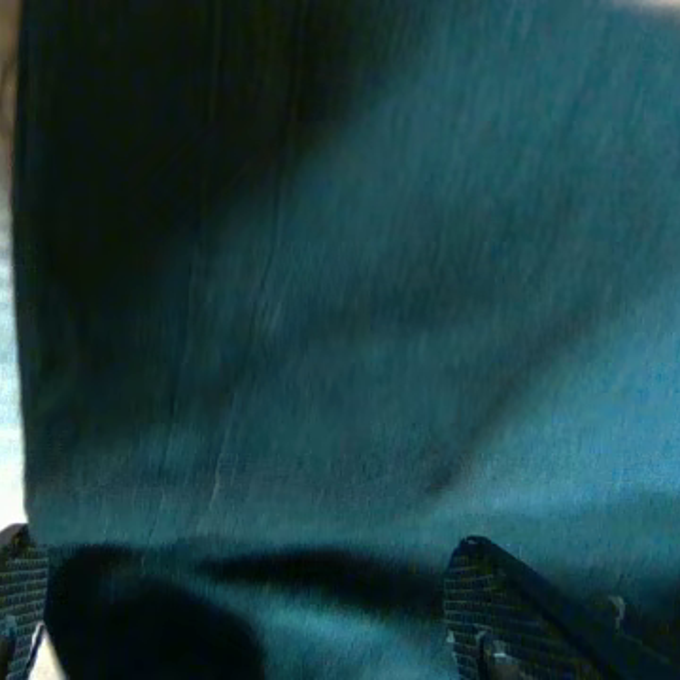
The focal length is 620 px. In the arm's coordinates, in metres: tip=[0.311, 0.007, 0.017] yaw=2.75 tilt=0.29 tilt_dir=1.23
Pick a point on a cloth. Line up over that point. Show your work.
Cloth: pixel (435, 267)
Spot straight below the gripper: (245, 433)
Error right in the picture: about 0.029 m
Error up in the picture: about 0.036 m
Picture right, in the arm's axes = (cos(yaw), sin(yaw)) = (cos(2.75), sin(2.75)) = (-0.924, 0.382)
Picture up, in the arm's axes = (-sin(yaw), cos(yaw)) = (-0.382, -0.924)
Move = error right * picture right + error up * picture up = 0.029 * (-0.924, 0.382) + 0.036 * (-0.382, -0.924) = (-0.041, -0.022) m
Goal = tip + move = (0.311, 0.007) + (-0.041, -0.022) = (0.270, -0.015) m
Distance to move = sqrt((-0.041)^2 + (-0.022)^2) = 0.047 m
Lined up before moving (within 0.02 m)? 0.047 >= 0.02, so no
